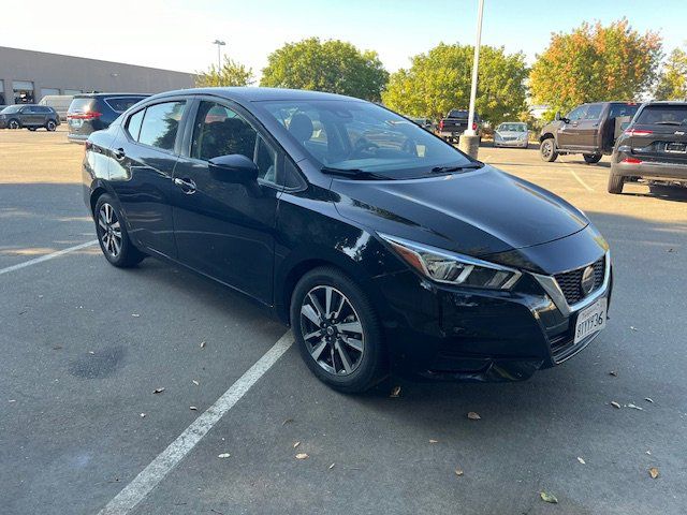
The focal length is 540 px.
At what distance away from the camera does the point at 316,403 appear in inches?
121

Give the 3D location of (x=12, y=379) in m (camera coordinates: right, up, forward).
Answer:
(-2.02, -0.74, 3.29)

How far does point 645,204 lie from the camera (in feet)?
31.2

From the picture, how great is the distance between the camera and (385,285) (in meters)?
2.73

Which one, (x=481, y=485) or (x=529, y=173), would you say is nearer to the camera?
(x=481, y=485)

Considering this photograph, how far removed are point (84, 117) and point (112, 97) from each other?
1013mm

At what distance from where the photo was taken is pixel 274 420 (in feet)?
9.59

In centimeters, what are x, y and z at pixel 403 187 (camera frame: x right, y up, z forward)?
(35, 42, 318)

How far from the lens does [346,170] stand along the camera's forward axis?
3293 mm

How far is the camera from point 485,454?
8.80ft

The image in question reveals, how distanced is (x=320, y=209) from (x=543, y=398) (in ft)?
5.63

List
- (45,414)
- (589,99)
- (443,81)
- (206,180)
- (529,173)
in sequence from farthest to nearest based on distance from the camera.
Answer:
1. (443,81)
2. (589,99)
3. (529,173)
4. (206,180)
5. (45,414)

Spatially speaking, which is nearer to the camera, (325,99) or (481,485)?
(481,485)

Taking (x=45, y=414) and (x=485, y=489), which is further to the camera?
(x=45, y=414)

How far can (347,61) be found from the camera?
72.5 metres

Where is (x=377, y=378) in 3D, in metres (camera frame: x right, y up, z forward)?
(0.19, -0.66, 2.96)

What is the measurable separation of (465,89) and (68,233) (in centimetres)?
4514

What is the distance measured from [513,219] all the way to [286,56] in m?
73.8

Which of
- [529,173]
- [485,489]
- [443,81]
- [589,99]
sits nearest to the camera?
[485,489]

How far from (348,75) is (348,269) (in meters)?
74.1

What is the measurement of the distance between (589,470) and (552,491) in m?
0.28

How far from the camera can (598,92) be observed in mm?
39406

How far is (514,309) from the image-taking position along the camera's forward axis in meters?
2.59
